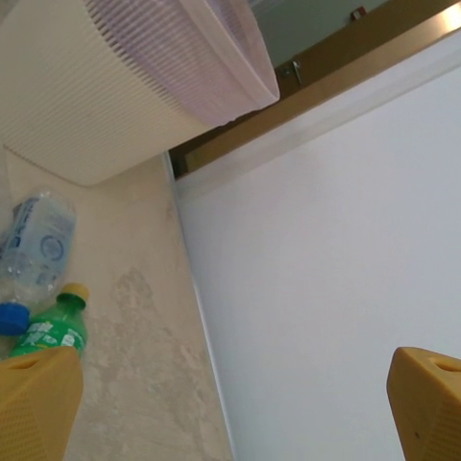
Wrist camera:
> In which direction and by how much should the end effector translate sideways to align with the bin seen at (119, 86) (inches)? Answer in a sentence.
The lateral shift required before the jaws line up with the bin seen at (119, 86) is 4.8 inches to the left.
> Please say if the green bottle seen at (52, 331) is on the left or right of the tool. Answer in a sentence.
Relative to the end effector, the green bottle seen at (52, 331) falls on the left.
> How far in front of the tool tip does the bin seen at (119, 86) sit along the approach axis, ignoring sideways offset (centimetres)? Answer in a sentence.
The approach depth from the fingertips to the bin seen at (119, 86) is about 34.3 centimetres.
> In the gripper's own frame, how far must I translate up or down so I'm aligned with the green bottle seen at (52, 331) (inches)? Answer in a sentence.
For the arm to point straight at the green bottle seen at (52, 331), its up/down shift in the end effector's frame is 6.8 inches down.
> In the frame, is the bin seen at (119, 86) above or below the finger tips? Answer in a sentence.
The bin seen at (119, 86) appears above the finger tips in the frame.
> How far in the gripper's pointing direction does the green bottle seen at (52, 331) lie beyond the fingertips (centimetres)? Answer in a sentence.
Projected onto the approach axis, the distance from the fingertips to the green bottle seen at (52, 331) comes to 20.1 centimetres.
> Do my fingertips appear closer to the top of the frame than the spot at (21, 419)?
Yes.
